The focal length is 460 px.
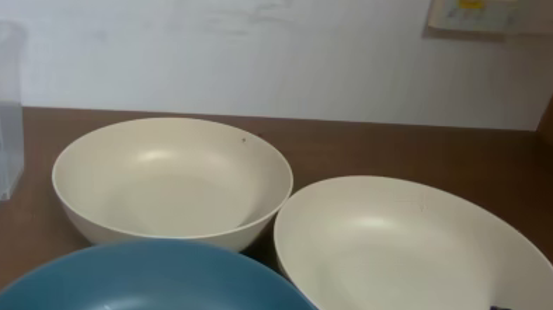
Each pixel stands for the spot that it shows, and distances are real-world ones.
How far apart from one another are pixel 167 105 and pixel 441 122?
0.399 meters

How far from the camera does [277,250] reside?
31.3cm

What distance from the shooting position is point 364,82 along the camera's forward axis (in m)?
0.642

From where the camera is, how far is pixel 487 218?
387 mm

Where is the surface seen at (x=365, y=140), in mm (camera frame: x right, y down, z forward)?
(115, -18, 608)

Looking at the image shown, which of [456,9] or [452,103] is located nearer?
[456,9]

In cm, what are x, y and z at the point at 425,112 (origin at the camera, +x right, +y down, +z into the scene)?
(21.6, -6.1, 68.1)

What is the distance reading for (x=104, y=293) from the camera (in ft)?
0.925

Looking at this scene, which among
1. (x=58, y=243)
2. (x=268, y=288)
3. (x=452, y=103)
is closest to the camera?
(x=268, y=288)

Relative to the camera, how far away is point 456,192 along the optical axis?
51.6cm

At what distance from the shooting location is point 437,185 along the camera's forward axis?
1.716 feet

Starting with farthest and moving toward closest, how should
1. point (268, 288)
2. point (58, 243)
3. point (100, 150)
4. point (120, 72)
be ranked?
point (120, 72), point (100, 150), point (58, 243), point (268, 288)

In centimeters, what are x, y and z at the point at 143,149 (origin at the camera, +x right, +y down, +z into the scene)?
(-13.7, -0.6, 46.0)

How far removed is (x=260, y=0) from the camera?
0.568m

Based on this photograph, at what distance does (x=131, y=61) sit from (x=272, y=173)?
0.879 ft

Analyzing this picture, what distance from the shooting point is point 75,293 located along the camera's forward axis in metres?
0.269

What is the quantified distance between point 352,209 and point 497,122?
16.18 inches

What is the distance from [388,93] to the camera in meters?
0.656

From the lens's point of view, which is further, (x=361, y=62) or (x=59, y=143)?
(x=361, y=62)

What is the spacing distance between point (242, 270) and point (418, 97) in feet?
1.516

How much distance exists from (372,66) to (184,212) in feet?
1.159

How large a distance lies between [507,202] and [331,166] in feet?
0.634

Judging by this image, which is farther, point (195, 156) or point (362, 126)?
point (362, 126)
